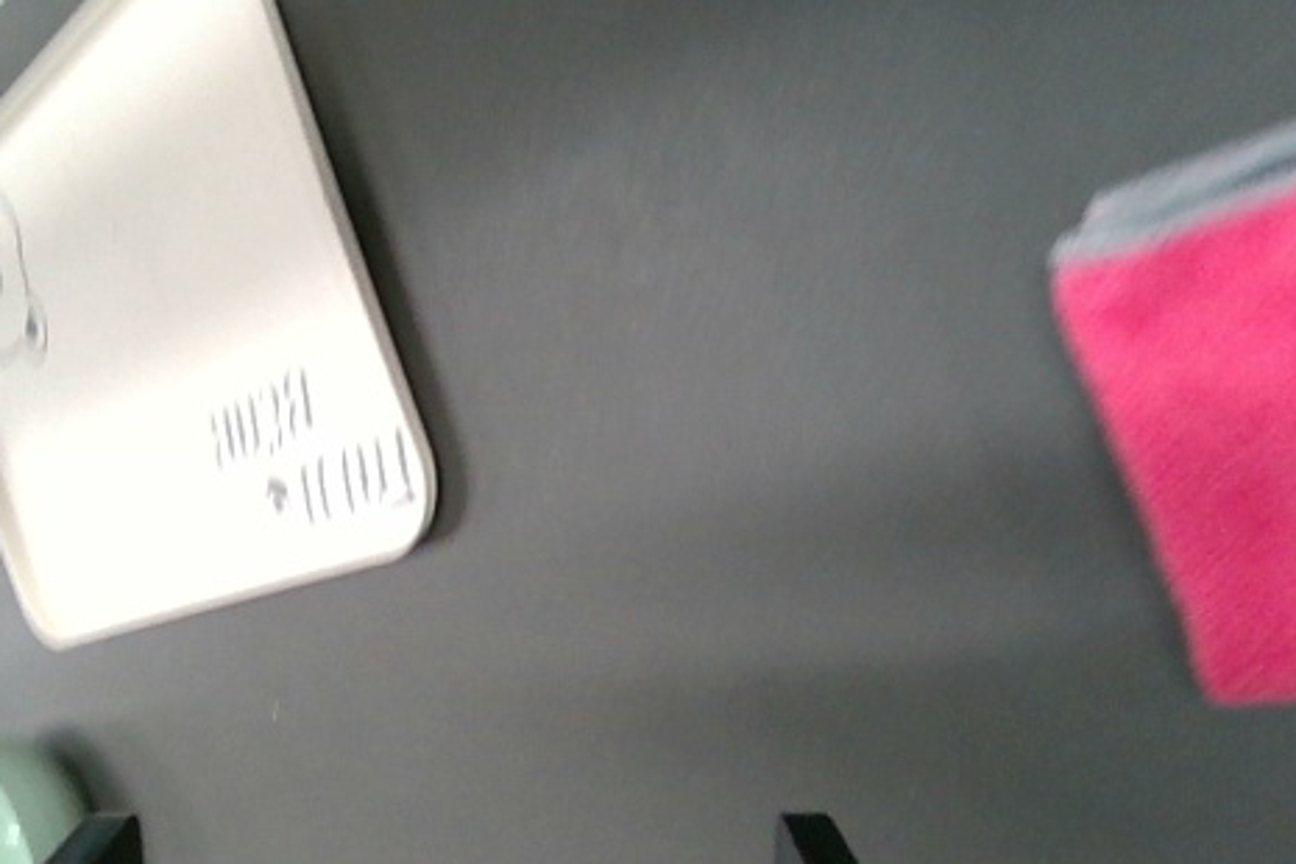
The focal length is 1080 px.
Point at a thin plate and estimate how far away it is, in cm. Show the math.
Location: (188, 425)
Edges: (53, 39), (247, 595)
Span in the image = √((247 − 53)² + (595 − 39)²) = 589 px
Physical span ≈ 27.4 cm
Depth = focal length × physical span / span in the image = 1080 × 27.4 / 589 = 50.2 cm
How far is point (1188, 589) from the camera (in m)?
0.245
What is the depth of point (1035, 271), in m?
0.267
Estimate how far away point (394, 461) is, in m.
0.428
